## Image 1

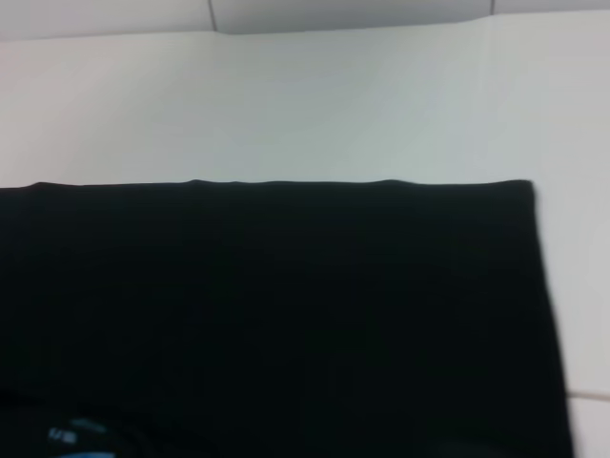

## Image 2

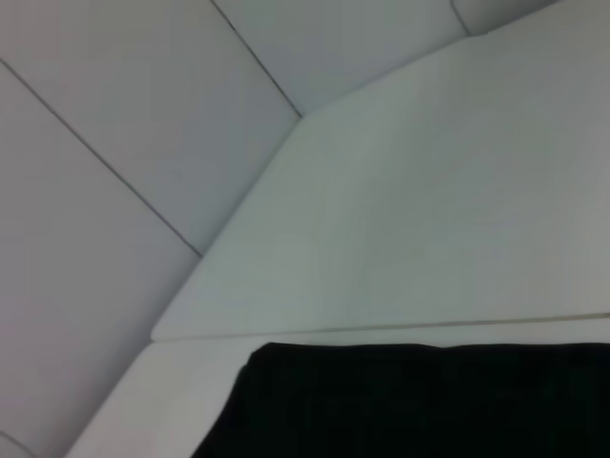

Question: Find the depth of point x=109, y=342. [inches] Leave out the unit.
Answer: 36.3

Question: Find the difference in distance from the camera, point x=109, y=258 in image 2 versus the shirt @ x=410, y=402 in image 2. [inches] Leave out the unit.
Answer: 18.3

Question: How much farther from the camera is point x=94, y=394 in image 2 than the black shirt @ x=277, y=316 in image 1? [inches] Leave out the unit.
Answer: 21.4

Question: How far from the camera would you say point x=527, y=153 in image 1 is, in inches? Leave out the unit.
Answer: 18.8

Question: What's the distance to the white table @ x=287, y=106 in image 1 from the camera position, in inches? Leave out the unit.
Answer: 24.1

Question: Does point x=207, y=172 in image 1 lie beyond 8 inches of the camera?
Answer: yes

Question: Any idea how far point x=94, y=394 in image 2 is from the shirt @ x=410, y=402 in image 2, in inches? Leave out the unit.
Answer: 24.3

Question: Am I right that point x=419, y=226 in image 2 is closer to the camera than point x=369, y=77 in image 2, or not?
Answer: yes

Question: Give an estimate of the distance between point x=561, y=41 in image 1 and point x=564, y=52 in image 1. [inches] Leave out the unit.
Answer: 1.4

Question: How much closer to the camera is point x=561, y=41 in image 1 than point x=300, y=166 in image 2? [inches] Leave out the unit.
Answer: 14.6

